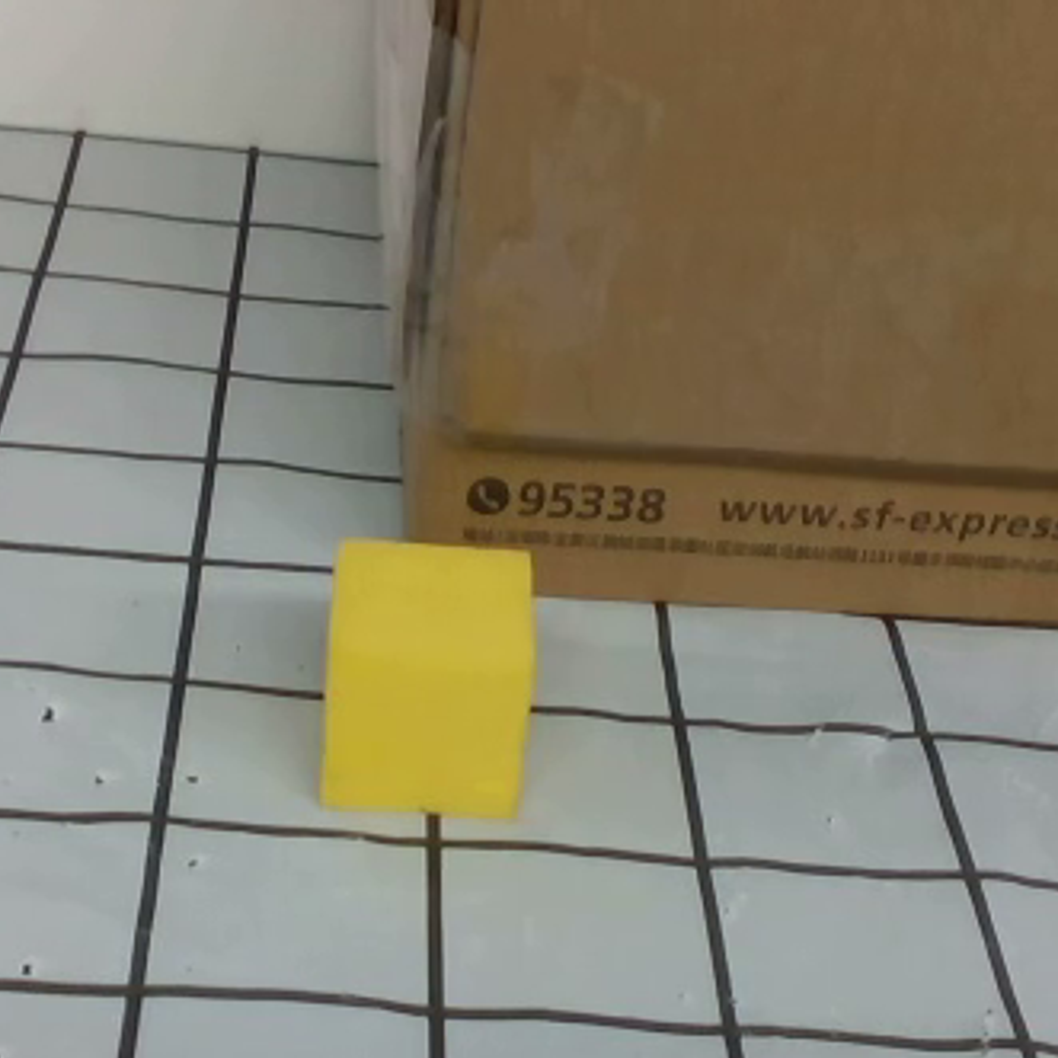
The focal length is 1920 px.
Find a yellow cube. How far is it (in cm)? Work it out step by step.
Pixel: (429, 647)
Opposite edges: (421, 810), (438, 548)
Apparent span = √((438 − 421)² + (810 − 548)²) = 263 px
True span ≈ 4.7 cm
Depth = focal length × true span ÷ apparent span = 1920 × 4.7 ÷ 263 = 34.3 cm
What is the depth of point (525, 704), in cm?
33.3
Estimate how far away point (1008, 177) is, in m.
0.337
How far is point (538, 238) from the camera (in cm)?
34.0
